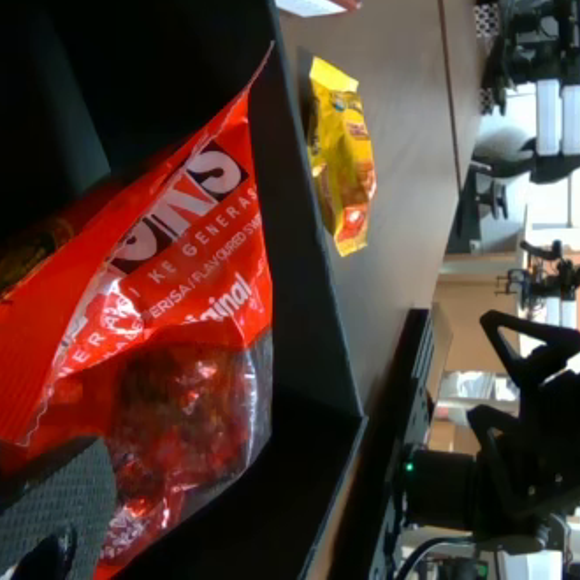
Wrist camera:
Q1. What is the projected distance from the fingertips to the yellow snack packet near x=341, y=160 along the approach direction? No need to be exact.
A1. About 0.29 meters.

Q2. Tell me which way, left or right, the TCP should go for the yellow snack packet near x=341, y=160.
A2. Left.

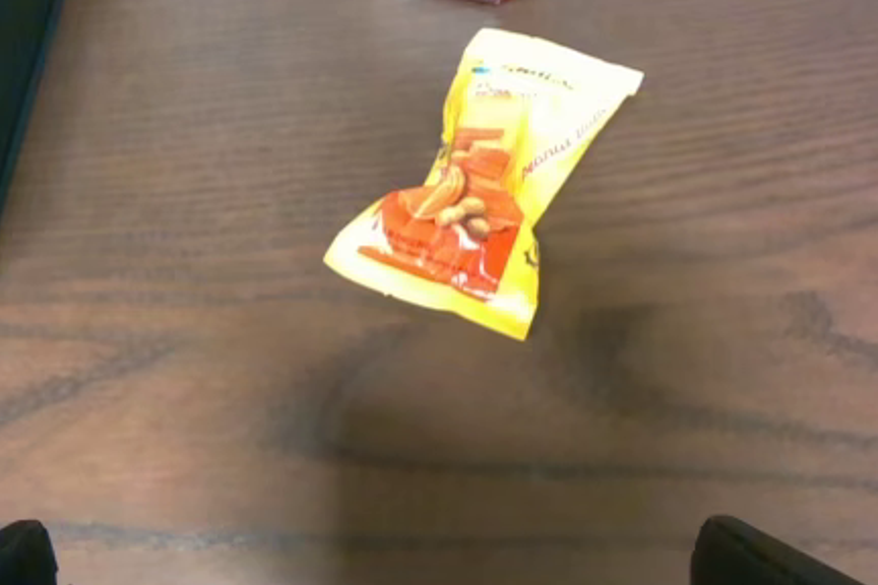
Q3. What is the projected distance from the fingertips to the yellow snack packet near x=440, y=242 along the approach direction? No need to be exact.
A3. About 0.12 meters.

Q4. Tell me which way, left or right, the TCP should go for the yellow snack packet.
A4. Right.

